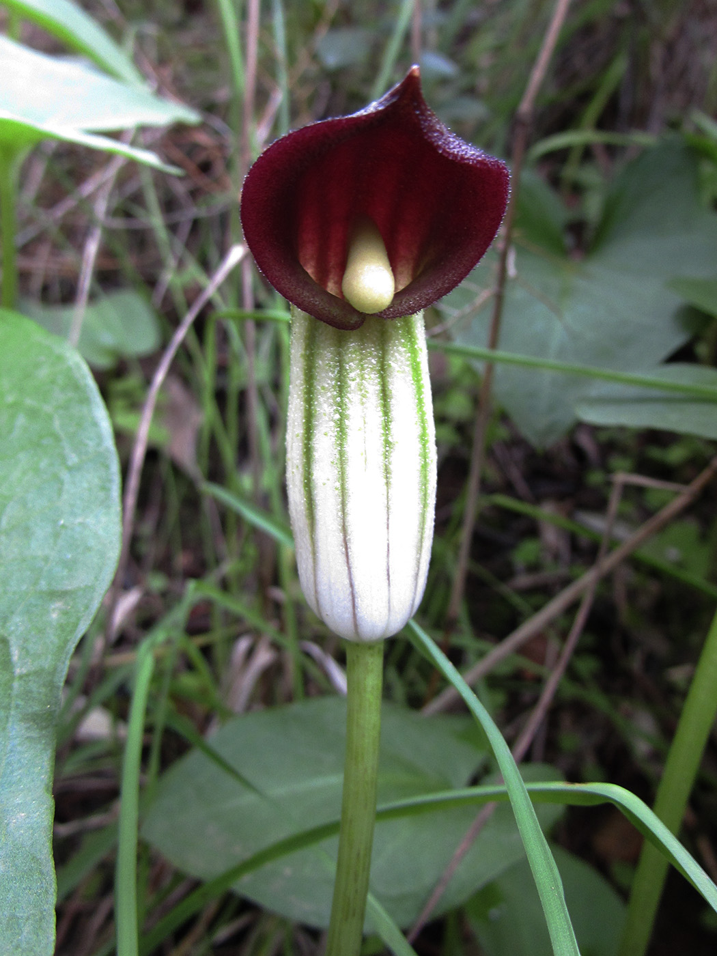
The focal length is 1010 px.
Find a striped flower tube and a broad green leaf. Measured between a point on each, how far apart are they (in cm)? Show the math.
Striped flower tube: pixel (361, 471), depth ≈ 12.3 cm
Broad green leaf: pixel (315, 801), depth ≈ 19.6 cm
Difference in the image plane ≈ 6.4 cm
Depth difference = 19.6 - 12.3 = 7.3 cm
Distance = √(difference in the image plane² + depth difference²) = √(6.4² + 7.3²) = 9.7 cm
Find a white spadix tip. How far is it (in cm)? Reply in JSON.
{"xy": [367, 270], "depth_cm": 11.8}
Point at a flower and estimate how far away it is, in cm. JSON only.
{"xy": [360, 363], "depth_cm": 12.4}
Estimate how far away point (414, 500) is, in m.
0.126
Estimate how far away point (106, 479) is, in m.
0.142
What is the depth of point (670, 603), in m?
0.279
